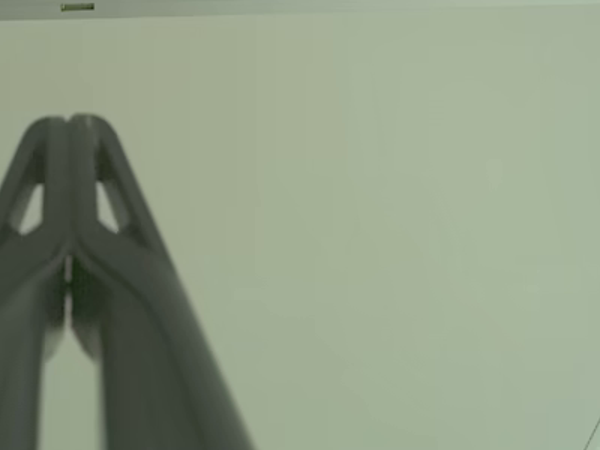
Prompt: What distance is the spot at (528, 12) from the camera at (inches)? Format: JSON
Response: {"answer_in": 31.5}

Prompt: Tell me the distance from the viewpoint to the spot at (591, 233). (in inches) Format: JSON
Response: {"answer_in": 39.6}

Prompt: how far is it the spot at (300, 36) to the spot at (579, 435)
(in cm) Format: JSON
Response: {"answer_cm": 78.0}

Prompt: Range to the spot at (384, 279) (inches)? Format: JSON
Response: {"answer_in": 38.9}

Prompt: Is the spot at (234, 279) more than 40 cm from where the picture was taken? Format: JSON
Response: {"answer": true}

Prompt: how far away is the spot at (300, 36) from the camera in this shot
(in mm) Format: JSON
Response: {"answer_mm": 757}

